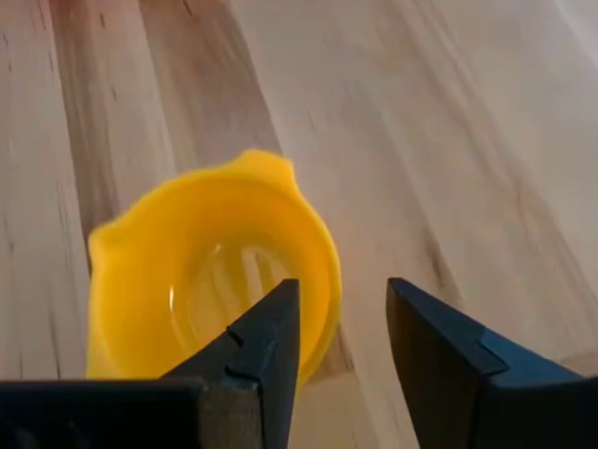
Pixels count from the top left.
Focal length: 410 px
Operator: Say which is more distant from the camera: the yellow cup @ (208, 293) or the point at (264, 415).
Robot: The yellow cup @ (208, 293) is the farther one.
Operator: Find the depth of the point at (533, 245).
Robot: Roughly 5.7 in from the viewpoint.
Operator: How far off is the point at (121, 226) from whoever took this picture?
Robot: That's 4.9 in.
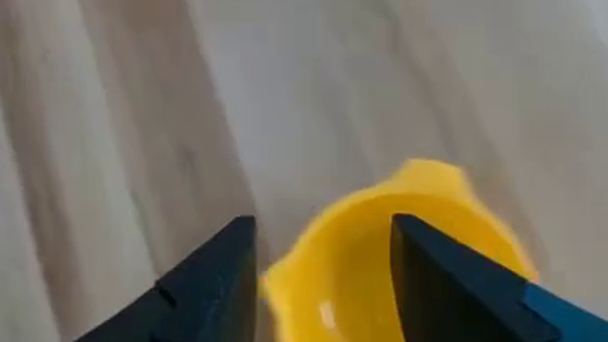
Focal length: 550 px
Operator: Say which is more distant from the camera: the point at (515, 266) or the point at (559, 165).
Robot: The point at (559, 165) is the farther one.
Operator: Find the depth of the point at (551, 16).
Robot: Roughly 7.8 in from the viewpoint.
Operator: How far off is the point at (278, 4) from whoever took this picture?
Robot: That's 8.2 in.
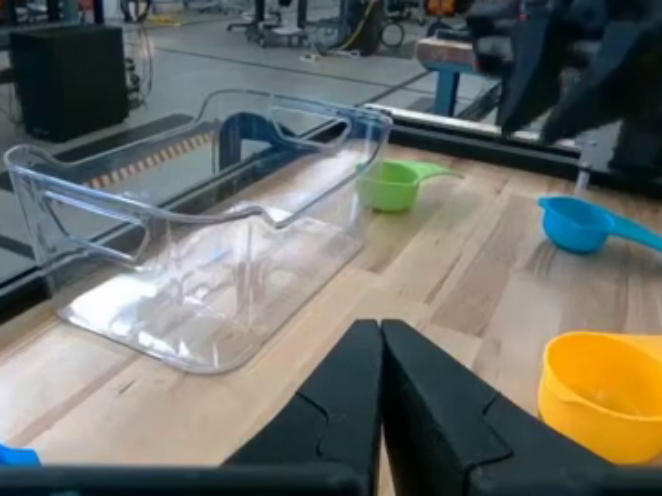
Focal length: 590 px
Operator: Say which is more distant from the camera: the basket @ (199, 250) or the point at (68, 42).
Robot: The point at (68, 42) is the farther one.
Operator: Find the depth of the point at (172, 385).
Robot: Roughly 13.3 in from the viewpoint.
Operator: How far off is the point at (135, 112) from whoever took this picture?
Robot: That's 123.6 in.
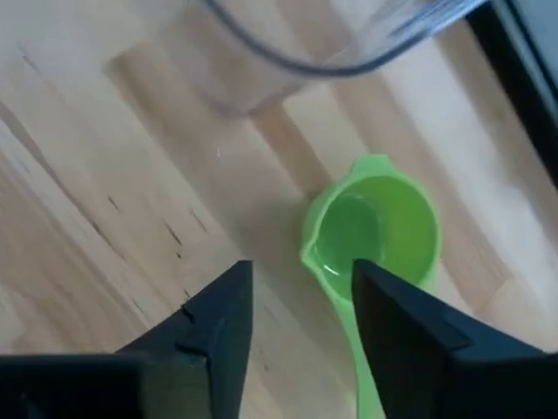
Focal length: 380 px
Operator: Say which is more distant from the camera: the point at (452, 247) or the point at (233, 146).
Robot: The point at (452, 247) is the farther one.
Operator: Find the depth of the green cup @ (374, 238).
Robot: Roughly 8.3 in from the viewpoint.
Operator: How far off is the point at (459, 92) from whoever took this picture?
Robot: That's 8.8 in.
